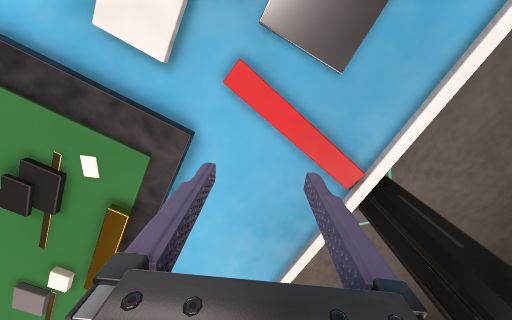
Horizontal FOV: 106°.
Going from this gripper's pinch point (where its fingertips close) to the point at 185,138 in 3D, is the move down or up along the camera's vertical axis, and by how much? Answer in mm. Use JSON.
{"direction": "up", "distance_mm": 41}

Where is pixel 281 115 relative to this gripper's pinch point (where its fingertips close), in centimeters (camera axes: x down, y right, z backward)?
(-6.9, 2.7, -7.2)

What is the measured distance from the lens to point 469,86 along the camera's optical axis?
35.09 inches

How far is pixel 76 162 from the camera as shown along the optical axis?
253mm

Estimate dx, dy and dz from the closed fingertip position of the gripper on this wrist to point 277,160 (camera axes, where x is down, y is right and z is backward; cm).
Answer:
(-1.4, 2.6, -10.4)

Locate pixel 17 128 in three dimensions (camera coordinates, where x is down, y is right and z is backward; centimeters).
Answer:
(-3.8, -29.1, -23.8)

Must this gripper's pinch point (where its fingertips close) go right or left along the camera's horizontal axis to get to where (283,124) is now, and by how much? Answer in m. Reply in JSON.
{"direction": "right", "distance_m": 0.030}

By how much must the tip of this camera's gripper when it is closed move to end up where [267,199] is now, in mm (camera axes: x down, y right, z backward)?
(45, 14, -127)

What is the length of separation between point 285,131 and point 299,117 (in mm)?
24

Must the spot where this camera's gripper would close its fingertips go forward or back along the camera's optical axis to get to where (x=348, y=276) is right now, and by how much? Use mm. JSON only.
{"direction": "back", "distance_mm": 84}

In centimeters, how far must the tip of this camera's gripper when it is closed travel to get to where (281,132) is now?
9.8

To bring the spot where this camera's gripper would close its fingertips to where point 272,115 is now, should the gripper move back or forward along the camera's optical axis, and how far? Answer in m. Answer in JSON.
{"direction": "forward", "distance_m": 0.072}

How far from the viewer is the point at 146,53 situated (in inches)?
8.53

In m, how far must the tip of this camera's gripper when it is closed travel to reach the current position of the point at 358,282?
0.104

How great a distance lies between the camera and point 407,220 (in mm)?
502

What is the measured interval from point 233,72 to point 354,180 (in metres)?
0.211

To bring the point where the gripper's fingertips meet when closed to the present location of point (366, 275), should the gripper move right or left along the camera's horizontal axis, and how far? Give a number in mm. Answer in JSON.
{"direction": "right", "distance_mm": 38}

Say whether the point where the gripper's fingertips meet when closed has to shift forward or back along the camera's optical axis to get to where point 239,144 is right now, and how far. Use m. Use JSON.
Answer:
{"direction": "forward", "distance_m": 0.097}

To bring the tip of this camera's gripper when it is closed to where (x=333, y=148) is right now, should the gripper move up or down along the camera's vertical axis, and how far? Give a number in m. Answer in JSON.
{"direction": "up", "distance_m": 0.029}

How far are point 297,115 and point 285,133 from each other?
0.086 feet
